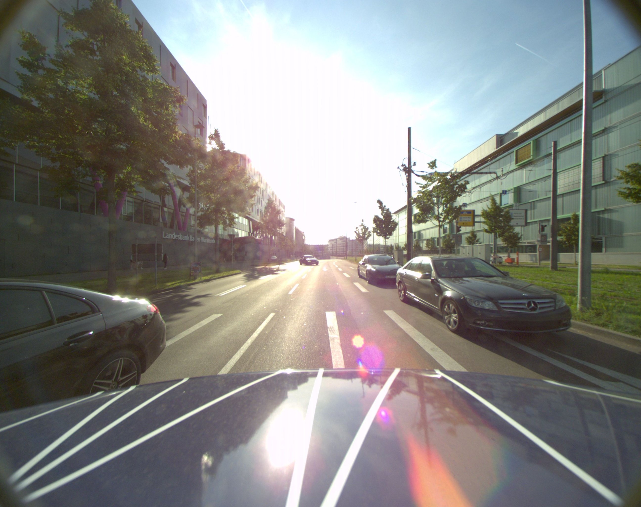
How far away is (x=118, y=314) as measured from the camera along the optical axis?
2.70m

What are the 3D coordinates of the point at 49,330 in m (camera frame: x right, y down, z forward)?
(-2.36, 0.64, 1.95)

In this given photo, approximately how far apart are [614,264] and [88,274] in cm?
5647

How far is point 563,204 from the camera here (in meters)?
35.5

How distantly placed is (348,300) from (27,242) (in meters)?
22.0

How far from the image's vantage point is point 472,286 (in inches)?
181

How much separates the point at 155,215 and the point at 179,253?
566 cm

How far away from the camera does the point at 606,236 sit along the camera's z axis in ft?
98.6

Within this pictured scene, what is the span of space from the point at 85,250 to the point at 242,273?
501 inches

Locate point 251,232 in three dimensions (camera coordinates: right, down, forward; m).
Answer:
(-20.28, -6.80, 64.62)

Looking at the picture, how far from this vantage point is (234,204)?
17355mm

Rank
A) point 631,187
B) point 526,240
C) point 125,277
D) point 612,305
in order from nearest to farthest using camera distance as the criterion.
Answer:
point 612,305 < point 631,187 < point 125,277 < point 526,240

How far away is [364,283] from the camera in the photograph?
41.1 feet

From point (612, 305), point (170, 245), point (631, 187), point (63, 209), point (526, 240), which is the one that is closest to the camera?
point (612, 305)

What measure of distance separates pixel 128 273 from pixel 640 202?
33903 millimetres

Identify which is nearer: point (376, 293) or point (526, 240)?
point (376, 293)

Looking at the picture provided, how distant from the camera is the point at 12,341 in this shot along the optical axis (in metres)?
1.90

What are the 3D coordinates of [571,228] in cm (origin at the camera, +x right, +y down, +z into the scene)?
(3255, -362, 2938)

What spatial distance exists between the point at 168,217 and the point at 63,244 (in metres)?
14.5

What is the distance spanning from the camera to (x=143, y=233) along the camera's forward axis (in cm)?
2490

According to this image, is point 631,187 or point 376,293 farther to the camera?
point 631,187

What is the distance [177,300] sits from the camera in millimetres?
8976

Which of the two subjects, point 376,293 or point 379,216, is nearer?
point 376,293
